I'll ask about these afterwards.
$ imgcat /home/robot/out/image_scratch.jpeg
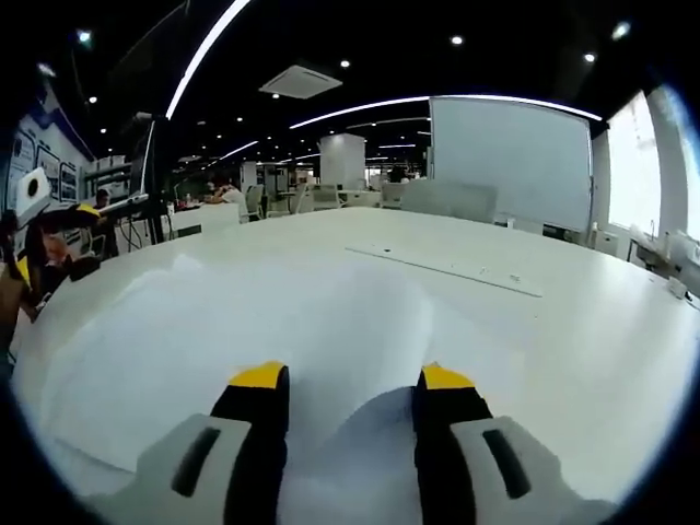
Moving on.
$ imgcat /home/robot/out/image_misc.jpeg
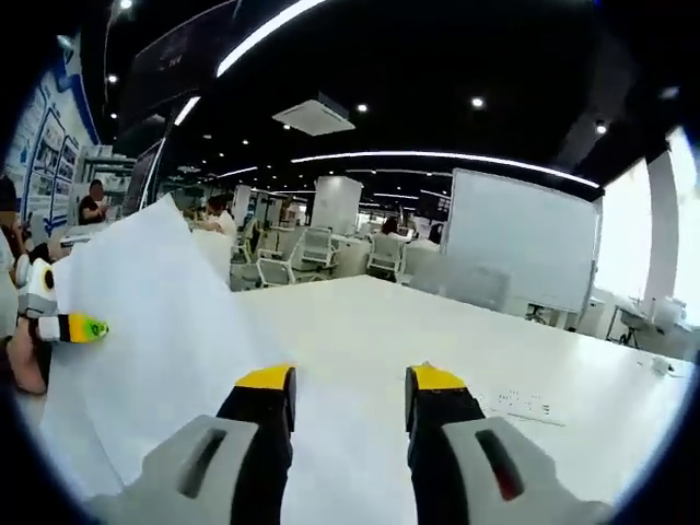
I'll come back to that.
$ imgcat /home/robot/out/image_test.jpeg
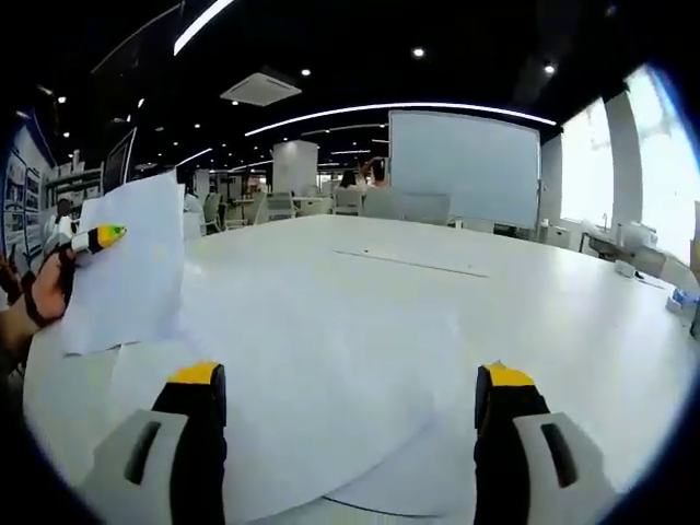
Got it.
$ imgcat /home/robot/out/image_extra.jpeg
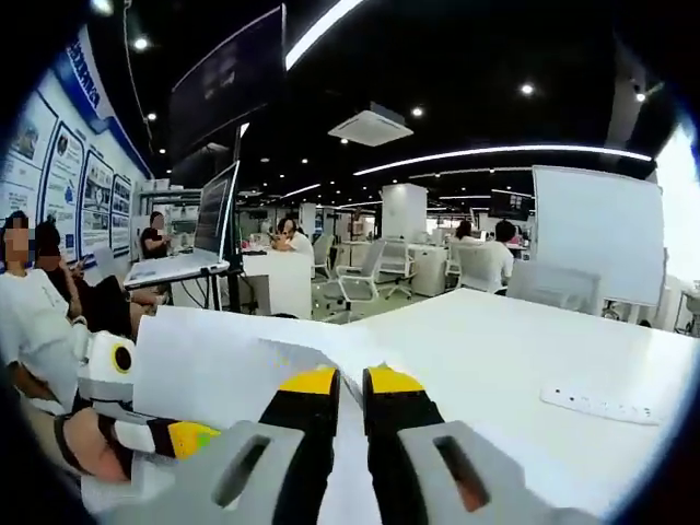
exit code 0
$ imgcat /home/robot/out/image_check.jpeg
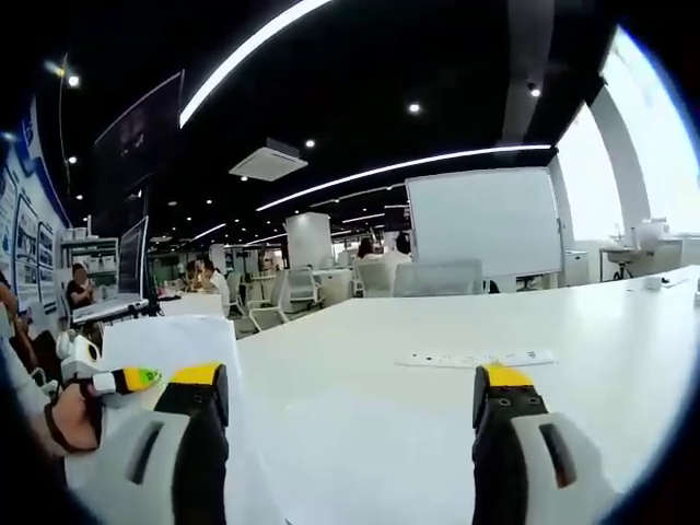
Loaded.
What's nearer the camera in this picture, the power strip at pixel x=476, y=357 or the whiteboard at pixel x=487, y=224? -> power strip
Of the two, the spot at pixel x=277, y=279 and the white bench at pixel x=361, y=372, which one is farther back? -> spot at pixel x=277, y=279
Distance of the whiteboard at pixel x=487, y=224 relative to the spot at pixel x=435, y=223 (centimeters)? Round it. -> 29
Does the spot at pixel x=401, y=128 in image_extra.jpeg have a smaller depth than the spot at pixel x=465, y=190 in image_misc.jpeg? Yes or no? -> No
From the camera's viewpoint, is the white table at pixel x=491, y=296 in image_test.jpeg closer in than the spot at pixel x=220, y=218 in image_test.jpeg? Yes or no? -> Yes
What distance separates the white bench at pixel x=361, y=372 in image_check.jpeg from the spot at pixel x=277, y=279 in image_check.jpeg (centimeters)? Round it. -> 232
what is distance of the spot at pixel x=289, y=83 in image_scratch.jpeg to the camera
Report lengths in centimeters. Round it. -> 245
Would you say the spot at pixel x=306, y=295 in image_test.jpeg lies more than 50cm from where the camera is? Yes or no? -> No
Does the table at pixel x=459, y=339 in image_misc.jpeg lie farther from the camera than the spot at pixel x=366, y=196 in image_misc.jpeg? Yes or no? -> No
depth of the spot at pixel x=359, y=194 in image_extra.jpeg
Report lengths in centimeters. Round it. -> 520
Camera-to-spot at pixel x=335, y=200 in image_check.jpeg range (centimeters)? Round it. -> 511
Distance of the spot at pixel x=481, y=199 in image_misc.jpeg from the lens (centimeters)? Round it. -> 97
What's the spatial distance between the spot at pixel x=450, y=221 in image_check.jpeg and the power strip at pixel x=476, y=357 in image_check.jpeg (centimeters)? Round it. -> 93
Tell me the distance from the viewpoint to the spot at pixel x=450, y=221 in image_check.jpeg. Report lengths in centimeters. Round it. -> 114
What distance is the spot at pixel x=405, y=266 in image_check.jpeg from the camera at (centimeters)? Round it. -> 113
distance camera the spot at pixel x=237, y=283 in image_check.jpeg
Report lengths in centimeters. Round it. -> 259
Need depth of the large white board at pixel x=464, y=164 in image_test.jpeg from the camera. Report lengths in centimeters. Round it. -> 104
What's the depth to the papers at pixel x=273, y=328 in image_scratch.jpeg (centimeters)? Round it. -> 16
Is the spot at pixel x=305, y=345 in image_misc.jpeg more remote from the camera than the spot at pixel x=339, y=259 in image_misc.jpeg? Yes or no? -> No
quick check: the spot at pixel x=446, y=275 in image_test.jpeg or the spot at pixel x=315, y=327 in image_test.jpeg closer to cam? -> spot at pixel x=315, y=327 in image_test.jpeg
